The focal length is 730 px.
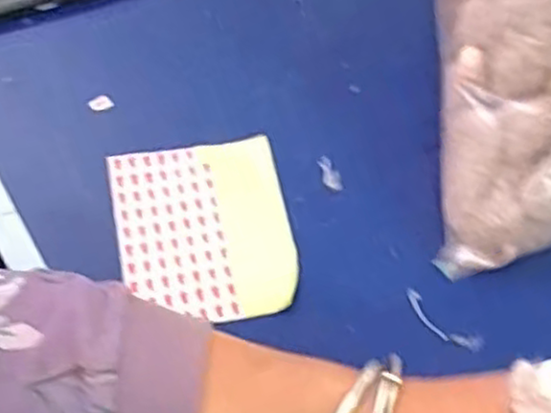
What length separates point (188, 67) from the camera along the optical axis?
1.641 feet

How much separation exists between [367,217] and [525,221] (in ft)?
0.289

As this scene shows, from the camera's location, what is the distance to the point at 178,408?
12.66 inches

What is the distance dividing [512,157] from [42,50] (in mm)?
314

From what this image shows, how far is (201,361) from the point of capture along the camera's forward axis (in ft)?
1.066

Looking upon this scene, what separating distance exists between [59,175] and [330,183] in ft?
0.575

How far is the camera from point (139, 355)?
1.059 ft

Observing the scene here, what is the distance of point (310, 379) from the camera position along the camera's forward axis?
0.322m

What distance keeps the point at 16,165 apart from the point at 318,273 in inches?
8.16

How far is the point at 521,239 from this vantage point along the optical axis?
41.5cm

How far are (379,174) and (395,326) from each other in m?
0.101

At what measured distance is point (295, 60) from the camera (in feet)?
1.644

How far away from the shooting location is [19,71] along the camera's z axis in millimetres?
491

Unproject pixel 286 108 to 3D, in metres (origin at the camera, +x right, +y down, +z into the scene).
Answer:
(0.006, -0.062, 0.481)

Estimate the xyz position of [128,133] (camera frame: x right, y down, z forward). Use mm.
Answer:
(-98, -47, 480)

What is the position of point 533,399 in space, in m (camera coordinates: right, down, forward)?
(0.092, 0.070, 0.267)

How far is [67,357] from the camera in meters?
0.320

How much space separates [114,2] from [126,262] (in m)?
0.210
